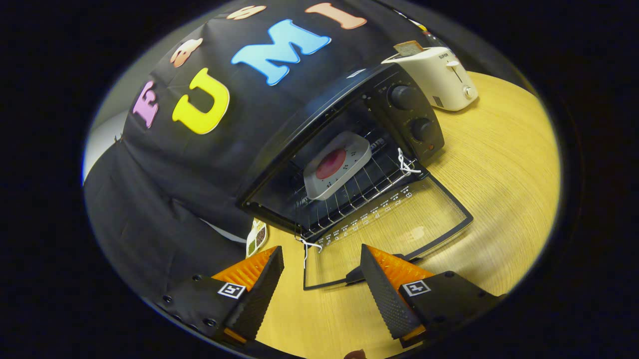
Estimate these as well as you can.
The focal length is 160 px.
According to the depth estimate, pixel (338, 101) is 16 centimeters from the camera.
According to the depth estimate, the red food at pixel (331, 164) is 32 centimeters from the camera.
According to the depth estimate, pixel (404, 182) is 22 centimeters from the camera.
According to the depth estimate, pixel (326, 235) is 26 centimeters from the camera.
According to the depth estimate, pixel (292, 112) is 56 centimeters from the camera.
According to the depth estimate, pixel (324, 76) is 49 centimeters from the camera.
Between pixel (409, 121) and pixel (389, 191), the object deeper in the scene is pixel (389, 191).
